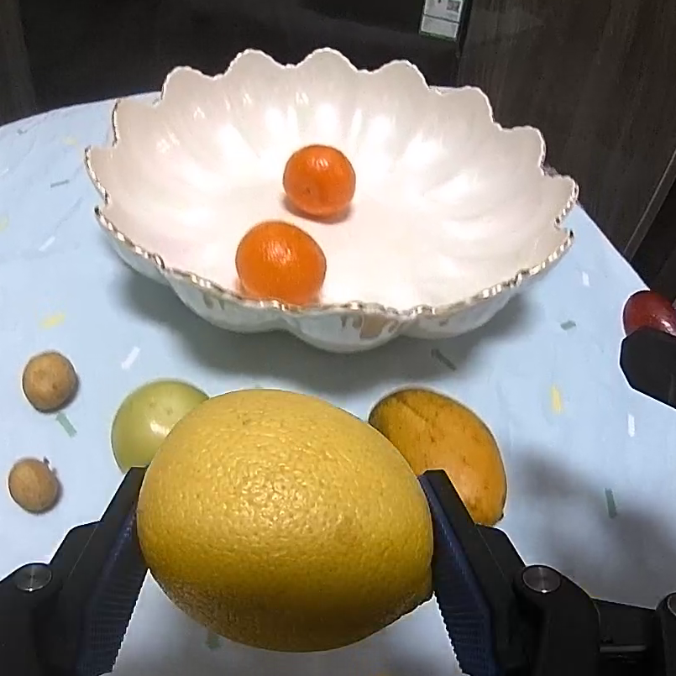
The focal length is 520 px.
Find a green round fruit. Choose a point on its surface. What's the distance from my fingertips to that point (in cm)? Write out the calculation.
Where the fingertips would meet: at (284, 483), depth ≈ 13.1 cm
Green round fruit: at (145, 418), depth ≈ 18.6 cm
Ahead = object depth - fingertip depth = 18.6 - 13.1 = 5.5 cm
Right of the fingertips ≈ -5.2 cm
Down from the fingertips ≈ -0.9 cm
Straight-line distance = √(ahead² + right² + down²) = √(5.5² + (-5.2)² + (-0.9)²) = 7.6 cm
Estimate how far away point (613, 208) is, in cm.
57.8
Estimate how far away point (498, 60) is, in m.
0.485
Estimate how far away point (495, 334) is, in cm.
27.0
